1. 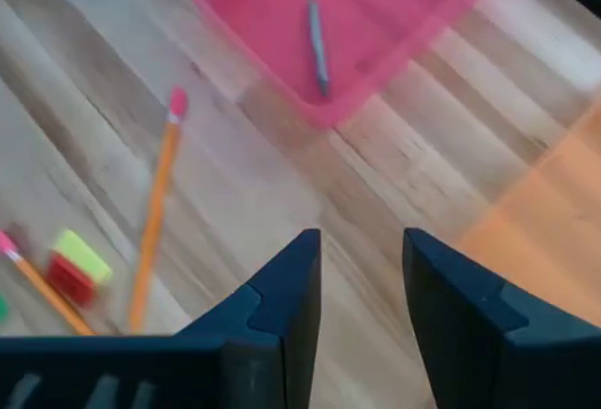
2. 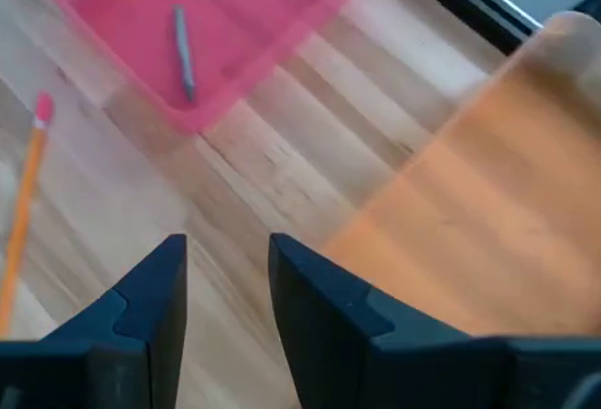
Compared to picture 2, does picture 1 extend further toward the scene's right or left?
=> Left
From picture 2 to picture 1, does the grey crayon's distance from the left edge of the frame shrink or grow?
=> Grow
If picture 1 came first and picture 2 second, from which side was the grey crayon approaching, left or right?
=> Right
